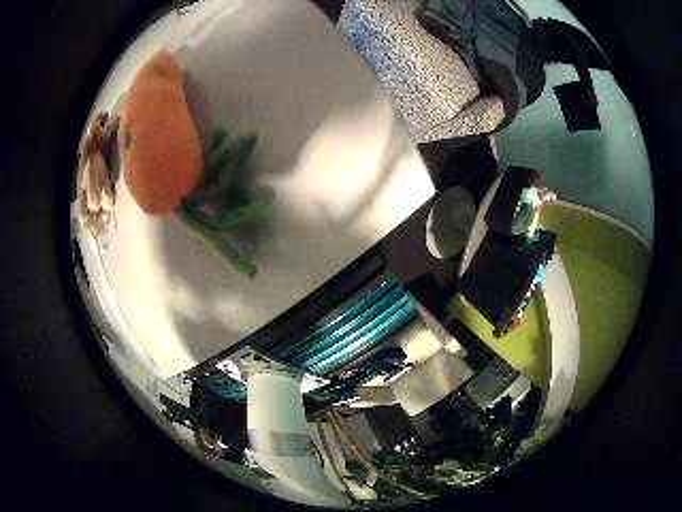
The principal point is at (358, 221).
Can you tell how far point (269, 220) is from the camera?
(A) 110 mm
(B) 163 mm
A
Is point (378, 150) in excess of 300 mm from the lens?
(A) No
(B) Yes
A
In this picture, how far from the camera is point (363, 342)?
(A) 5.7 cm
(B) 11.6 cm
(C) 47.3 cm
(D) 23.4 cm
D
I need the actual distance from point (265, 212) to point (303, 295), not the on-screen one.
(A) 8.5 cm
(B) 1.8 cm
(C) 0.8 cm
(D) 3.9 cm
A
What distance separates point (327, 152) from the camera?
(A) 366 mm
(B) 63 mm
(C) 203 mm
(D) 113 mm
D
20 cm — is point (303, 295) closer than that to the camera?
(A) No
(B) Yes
B
